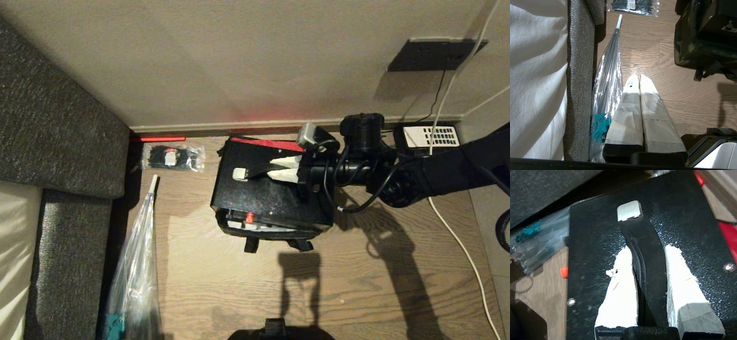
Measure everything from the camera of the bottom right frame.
The silver bracket at pixel (628,211) to the black carry handle at pixel (644,251), how far in millimeters?
Answer: 45 mm
I'm curious how wide the silver bracket at pixel (628,211) is. Measure in millimeters.
Answer: 22 mm
What distance separates the black carry handle at pixel (644,251) from the camera in millimeters?
Answer: 117 mm
What's the camera's distance to the silver bracket at pixel (628,211) in millimeters?
Answer: 140 mm
